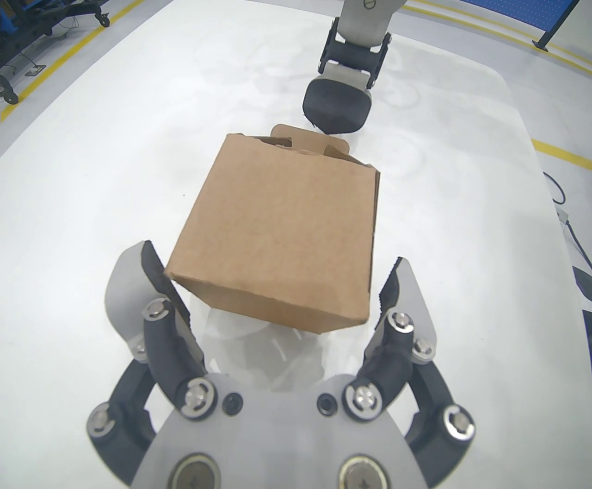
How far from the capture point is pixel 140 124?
22.4cm

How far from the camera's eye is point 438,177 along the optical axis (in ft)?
0.748

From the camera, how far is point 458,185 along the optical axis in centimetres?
22.6

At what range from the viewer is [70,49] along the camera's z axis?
1386 mm

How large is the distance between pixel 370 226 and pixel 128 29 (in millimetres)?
2440

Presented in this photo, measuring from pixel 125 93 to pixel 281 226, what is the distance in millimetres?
292

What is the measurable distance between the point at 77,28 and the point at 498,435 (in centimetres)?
298.4

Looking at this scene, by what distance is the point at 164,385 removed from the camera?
6.2cm

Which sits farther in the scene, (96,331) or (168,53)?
(168,53)

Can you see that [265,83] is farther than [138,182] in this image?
Yes

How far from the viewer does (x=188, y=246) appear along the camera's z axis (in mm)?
87

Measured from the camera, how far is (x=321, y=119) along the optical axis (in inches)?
8.01

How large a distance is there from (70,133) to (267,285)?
0.932 ft

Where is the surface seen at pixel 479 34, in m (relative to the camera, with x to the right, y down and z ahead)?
(1.775, -1.927, 1.733)

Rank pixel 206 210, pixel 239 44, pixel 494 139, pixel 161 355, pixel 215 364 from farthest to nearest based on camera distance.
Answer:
pixel 239 44, pixel 494 139, pixel 215 364, pixel 206 210, pixel 161 355

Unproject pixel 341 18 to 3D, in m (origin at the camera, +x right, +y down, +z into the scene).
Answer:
(0.046, -0.178, 0.160)

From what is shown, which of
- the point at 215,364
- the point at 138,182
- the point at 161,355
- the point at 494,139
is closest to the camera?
the point at 161,355

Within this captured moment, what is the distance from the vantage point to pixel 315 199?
4.02 inches

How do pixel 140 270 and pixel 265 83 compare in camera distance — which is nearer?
pixel 140 270

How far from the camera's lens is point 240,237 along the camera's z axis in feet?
0.295

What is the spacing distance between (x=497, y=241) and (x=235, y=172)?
25.1 cm

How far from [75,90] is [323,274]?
0.368 meters

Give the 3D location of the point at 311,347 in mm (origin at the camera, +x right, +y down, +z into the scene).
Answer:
(20, 68, 151)
